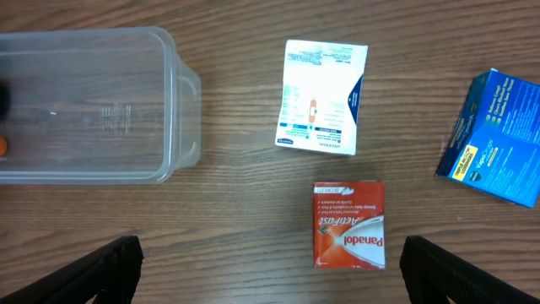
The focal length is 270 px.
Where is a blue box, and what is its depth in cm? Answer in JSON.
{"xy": [490, 160], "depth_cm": 25.8}
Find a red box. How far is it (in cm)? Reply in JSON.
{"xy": [348, 202], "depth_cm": 27.5}
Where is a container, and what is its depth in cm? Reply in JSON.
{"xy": [99, 123], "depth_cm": 34.1}
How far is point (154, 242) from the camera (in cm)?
33.2
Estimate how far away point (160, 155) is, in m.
0.33
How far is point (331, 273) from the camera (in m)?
0.31
